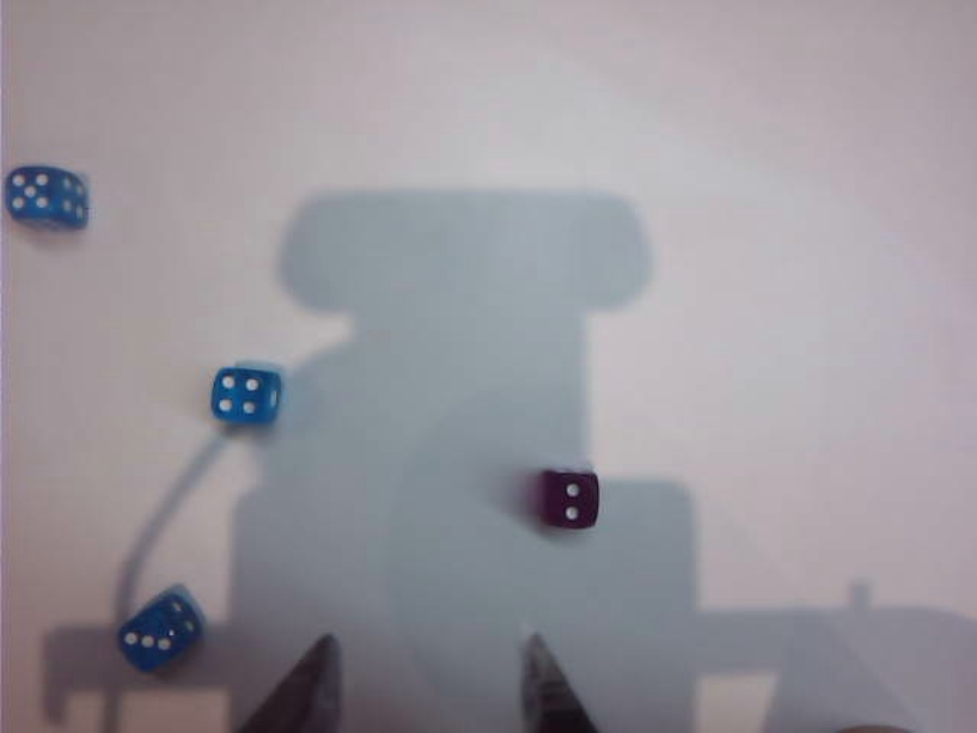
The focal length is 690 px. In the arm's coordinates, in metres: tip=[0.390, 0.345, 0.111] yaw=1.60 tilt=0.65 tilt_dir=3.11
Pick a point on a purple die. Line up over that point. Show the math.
Purple die: pixel (568, 498)
Where the gripper would land: (449, 555)
Gap right in the picture ≈ 0.025 m
Gap up in the picture ≈ 0.014 m
Picture right, in the arm's axes = (cos(yaw), sin(yaw)) = (cos(1.60), sin(1.60)) = (-0.029, 1.000)
Picture up, in the arm's axes = (-sin(yaw), cos(yaw)) = (-1.000, -0.029)
Move = gap right × picture right + gap up × picture up = 0.025 × (-0.029, 1.000) + 0.014 × (-1.000, -0.029) = (-0.015, 0.025) m
New position = tip + move = (0.390, 0.345) + (-0.015, 0.025) = (0.375, 0.370) m
Length of the move = √((-0.015)² + 0.025²) = 0.029 m
Already lined up (within 0.02 m)? 0.029 ≥ 0.02, so no
